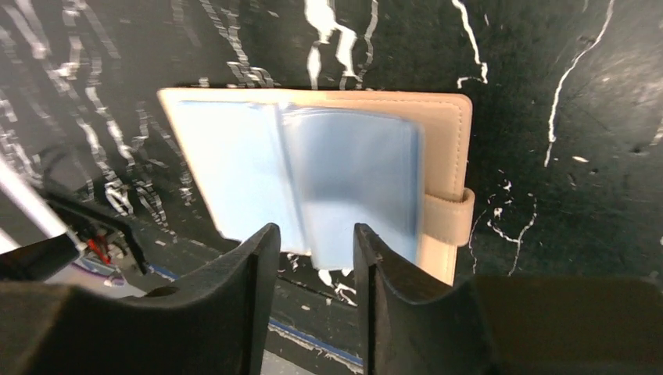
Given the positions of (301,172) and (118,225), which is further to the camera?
(118,225)

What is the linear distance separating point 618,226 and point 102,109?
288 mm

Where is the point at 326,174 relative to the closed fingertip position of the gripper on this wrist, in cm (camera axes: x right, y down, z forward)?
(0.5, -2.5, 0.9)

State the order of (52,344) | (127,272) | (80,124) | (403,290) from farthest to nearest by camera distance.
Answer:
(127,272) → (80,124) → (403,290) → (52,344)

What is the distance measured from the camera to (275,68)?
15.1 centimetres

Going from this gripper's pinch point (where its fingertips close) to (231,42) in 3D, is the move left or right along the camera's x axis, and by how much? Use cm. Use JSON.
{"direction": "left", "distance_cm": 3.8}

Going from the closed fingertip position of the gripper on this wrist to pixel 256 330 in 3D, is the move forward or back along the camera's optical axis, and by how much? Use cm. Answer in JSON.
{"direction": "back", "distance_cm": 4.7}

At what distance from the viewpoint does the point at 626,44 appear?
97mm

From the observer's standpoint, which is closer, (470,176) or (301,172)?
(470,176)

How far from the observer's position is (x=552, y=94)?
0.111m

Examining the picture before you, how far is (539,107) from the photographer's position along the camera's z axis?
0.115 m

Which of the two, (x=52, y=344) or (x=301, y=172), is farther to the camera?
(x=301, y=172)

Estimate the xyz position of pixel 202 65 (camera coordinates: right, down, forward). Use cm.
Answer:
(-6.4, -6.2, 16.7)

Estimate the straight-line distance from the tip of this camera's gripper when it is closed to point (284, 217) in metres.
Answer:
0.049

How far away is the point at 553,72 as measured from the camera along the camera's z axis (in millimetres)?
108

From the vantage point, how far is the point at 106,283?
43.3cm

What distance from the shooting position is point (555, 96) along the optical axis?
111 mm

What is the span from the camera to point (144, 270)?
35.1 cm

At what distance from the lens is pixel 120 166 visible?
256 mm

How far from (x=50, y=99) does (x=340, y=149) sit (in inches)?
9.38

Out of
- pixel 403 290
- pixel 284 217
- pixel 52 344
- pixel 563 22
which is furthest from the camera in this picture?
pixel 284 217

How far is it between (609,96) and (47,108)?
1.120ft

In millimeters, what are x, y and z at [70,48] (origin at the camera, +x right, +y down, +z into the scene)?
(-159, -86, 204)

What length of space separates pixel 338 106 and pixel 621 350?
12.5 cm

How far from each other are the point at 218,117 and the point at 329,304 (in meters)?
0.148

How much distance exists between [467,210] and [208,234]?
0.193m

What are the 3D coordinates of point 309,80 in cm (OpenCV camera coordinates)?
(-1.0, -4.8, 14.7)
